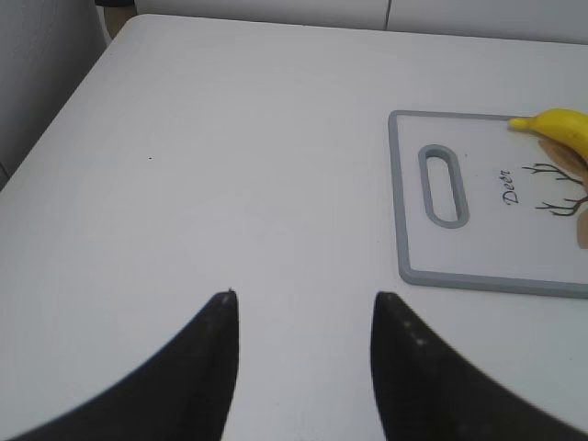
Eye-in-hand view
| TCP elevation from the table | 22.7 cm |
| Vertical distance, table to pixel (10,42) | 5.6 cm |
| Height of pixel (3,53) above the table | 5.4 cm |
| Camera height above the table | 34.0 cm |
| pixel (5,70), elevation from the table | 3.9 cm |
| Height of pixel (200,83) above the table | 0.0 cm |
